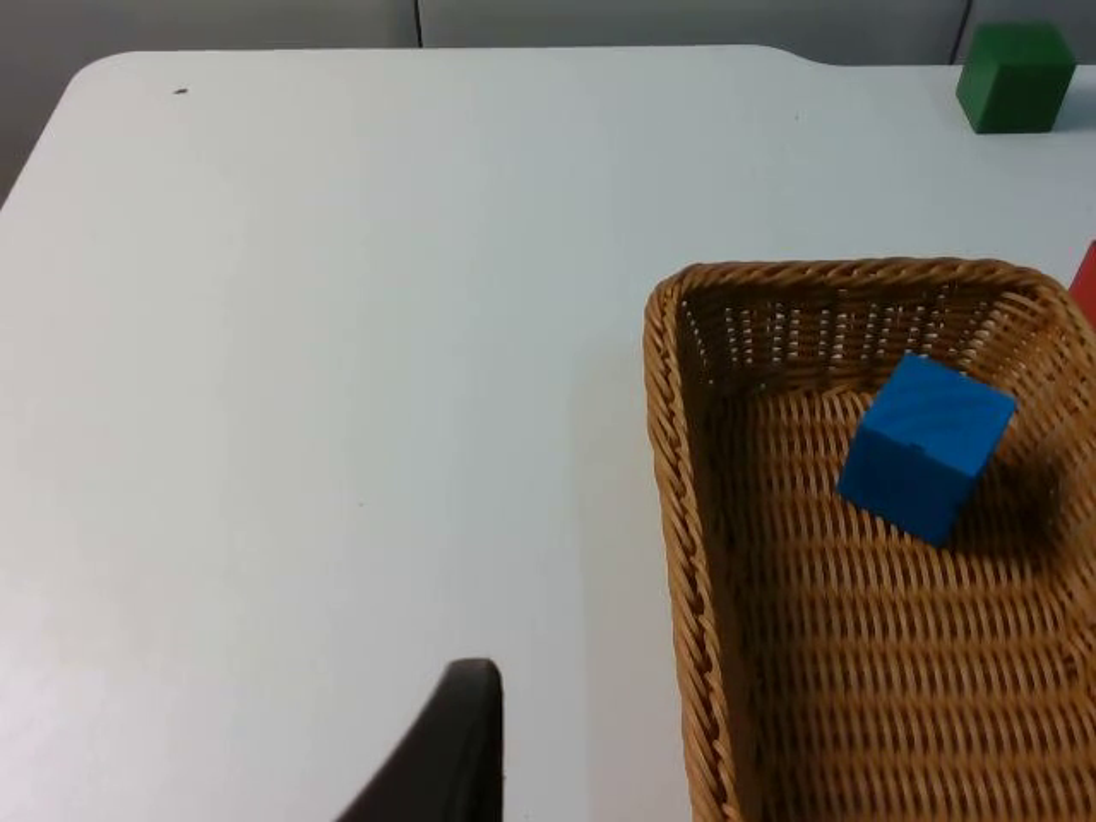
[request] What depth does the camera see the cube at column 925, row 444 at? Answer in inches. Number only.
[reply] 16.9
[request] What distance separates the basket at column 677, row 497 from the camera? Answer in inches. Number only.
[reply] 16.3
